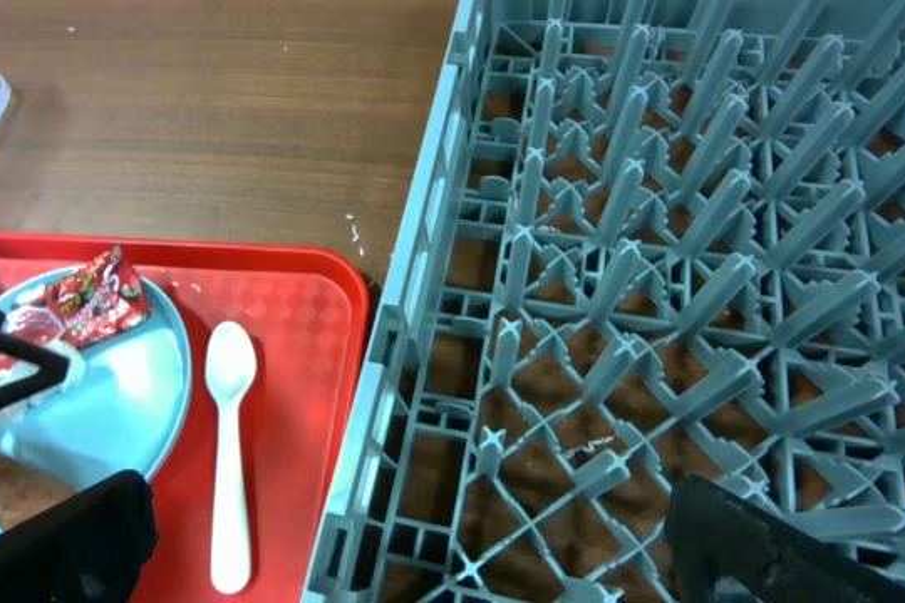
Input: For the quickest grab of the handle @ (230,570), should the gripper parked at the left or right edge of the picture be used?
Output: left
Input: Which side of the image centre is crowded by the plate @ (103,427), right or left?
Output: left
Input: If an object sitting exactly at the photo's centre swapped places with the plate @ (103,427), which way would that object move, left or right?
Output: left
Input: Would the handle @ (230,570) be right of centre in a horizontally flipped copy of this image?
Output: yes
